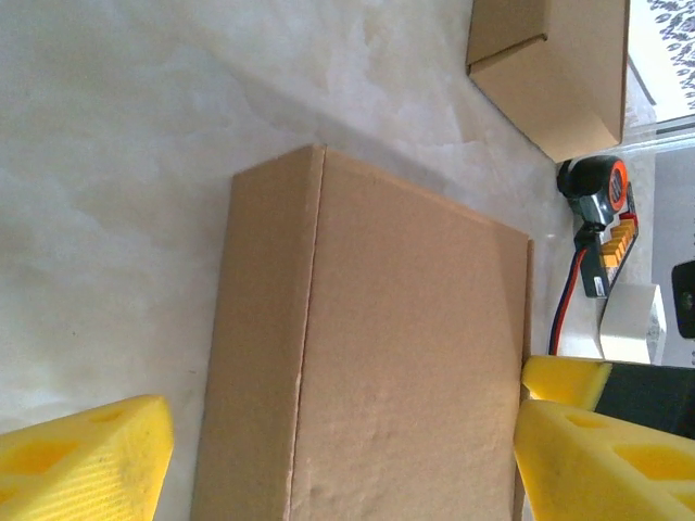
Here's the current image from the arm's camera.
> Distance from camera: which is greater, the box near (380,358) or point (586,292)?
point (586,292)
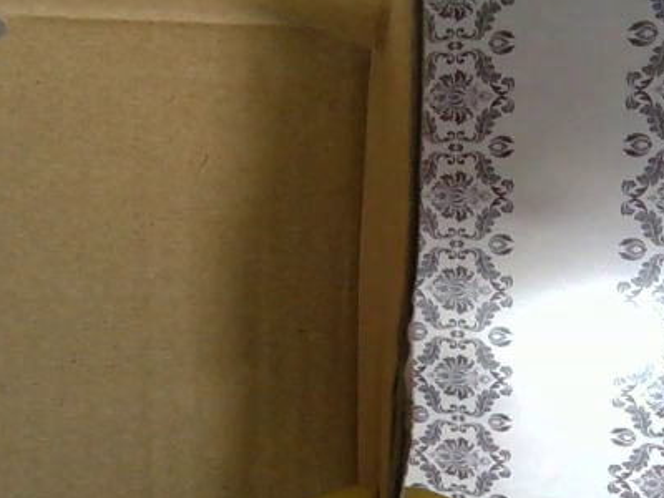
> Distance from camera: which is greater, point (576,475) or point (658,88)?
point (576,475)
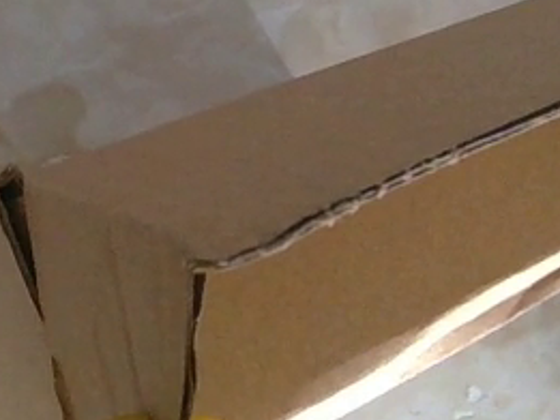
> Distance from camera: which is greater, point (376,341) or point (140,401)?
point (376,341)
